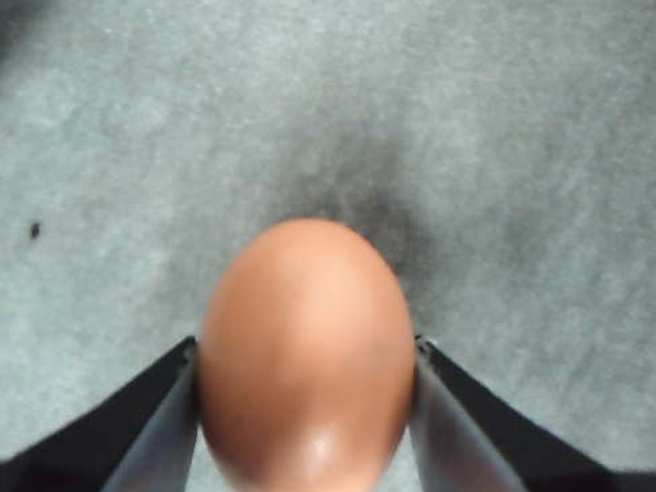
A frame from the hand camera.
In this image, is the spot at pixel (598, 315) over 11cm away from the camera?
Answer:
yep
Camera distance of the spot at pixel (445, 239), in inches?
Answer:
5.5in
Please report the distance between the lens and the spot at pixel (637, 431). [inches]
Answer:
5.5in
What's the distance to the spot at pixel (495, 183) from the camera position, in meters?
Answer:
0.139m
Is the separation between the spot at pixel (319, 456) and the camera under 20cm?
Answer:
yep
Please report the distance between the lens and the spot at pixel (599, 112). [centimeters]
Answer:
13.8cm
